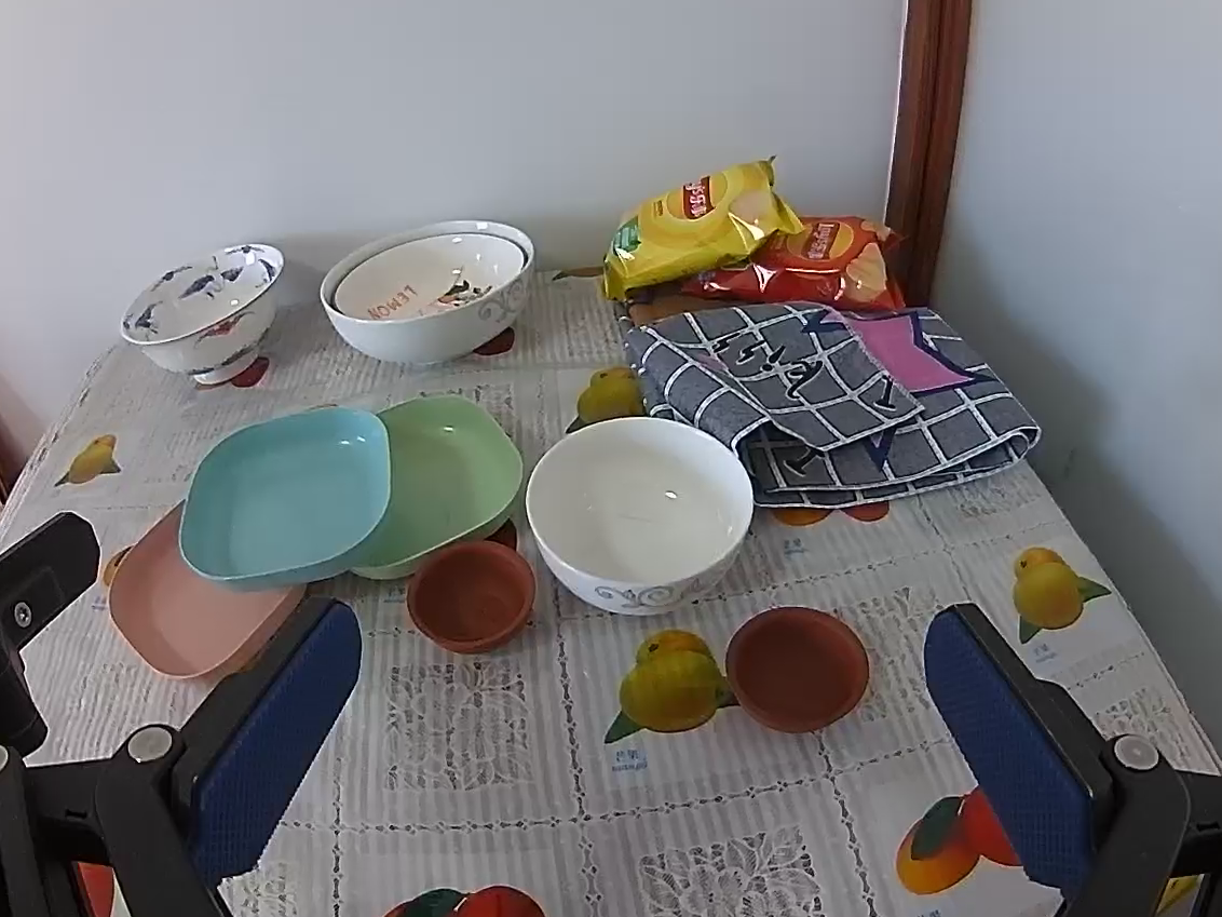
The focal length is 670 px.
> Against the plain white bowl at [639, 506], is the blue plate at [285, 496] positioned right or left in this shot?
left
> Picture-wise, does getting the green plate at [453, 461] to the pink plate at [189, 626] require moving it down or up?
down
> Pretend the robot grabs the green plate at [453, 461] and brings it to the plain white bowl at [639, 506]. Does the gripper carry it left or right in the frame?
right
